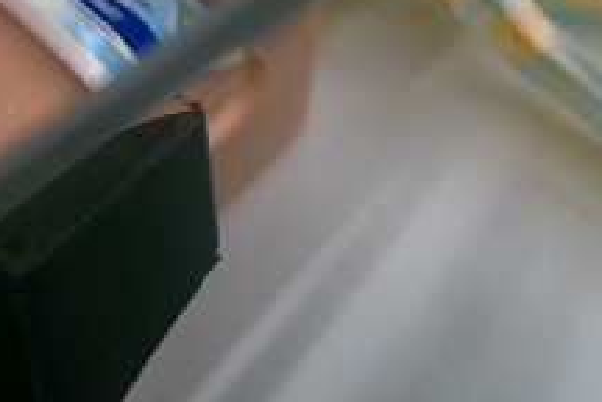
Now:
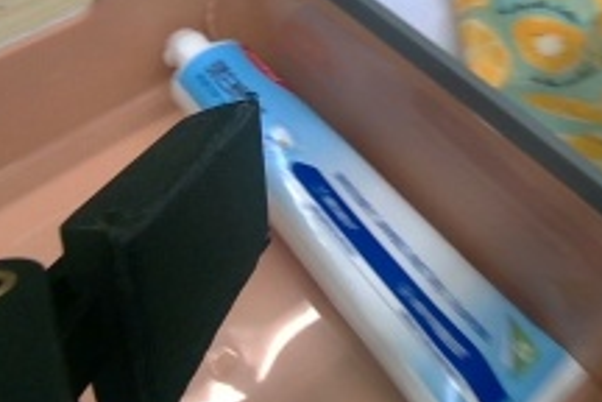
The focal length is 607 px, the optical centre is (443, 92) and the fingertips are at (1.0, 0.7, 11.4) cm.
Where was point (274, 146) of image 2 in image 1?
out of view
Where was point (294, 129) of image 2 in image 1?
out of view
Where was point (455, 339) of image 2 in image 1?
[113, 7]
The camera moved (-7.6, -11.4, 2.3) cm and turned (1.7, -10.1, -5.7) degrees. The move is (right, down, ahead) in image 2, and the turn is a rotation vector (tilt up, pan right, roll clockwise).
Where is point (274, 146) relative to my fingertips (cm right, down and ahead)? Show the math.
In image 1: out of view, so can't triangulate
Estimated depth ≈ 22.5 cm
Right of the camera = (x - centre x) · depth / focal length = (274 - 443) · 22.5 / 607 = -6.3 cm
Down from the camera = (y - centre y) · depth / focal length = (146 - 92) · 22.5 / 607 = 2.0 cm
Offset = (right, down, depth) - fingertips = (-6.3, 2.0, 22.5) - (1.0, 0.7, 11.4) = (-7.3, 1.3, 11.1) cm
Between the fingers? no
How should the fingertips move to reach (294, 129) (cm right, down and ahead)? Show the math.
In image 1: out of view, so can't triangulate
Estimated depth ≈ 23.3 cm
Right of the camera = (x - centre x) · depth / focal length = (294 - 443) · 23.3 / 607 = -5.7 cm
Down from the camera = (y - centre y) · depth / focal length = (129 - 92) · 23.3 / 607 = 1.4 cm
Offset = (right, down, depth) - fingertips = (-5.7, 1.4, 23.3) - (1.0, 0.7, 11.4) = (-6.7, 0.7, 11.9) cm
Between the fingers? no
